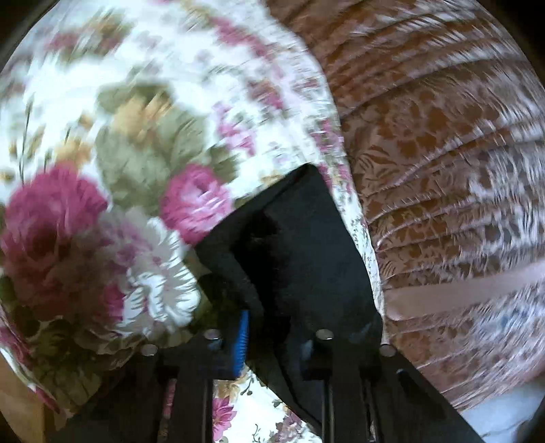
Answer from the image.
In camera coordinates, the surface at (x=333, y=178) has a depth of 0.345 m.
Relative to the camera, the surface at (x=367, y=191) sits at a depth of 0.504 m.
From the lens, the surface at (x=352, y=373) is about 0.057 m away.
